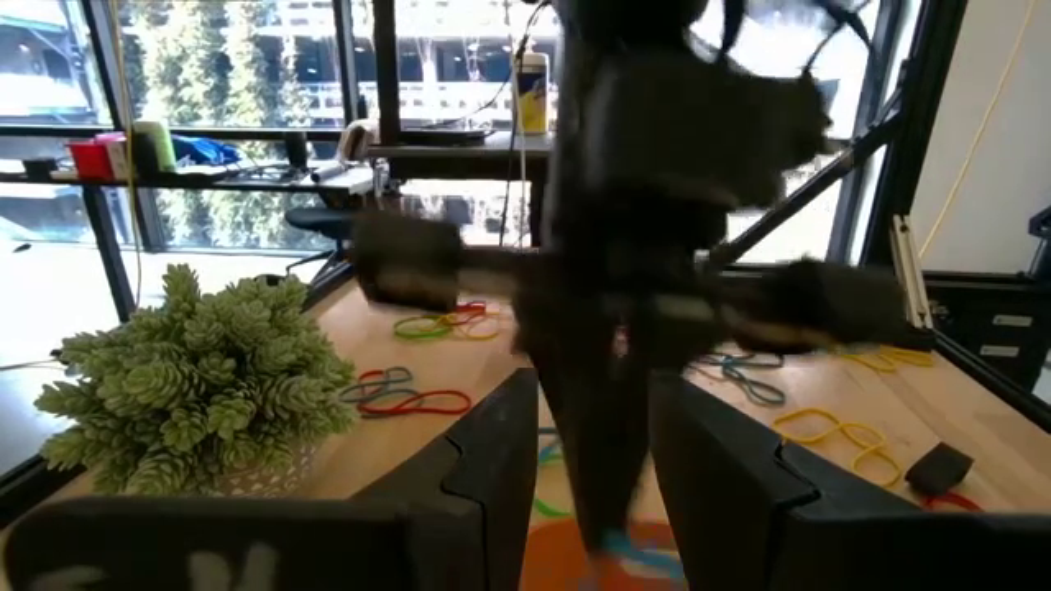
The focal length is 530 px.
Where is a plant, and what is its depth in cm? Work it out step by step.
Position in the image: (206, 393)
Endpoints: (138, 311), (232, 470)
Span in the image = √((232 - 138)² + (470 - 311)²) = 185 px
True span ≈ 10.0 cm
Distance from the camera = focal length · true span / span in the image = 530 · 10.0 / 185 = 28.6 cm
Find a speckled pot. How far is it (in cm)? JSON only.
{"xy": [268, 483], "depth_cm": 30.2}
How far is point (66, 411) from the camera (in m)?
0.251
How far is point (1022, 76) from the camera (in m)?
0.819
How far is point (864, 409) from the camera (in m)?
0.453
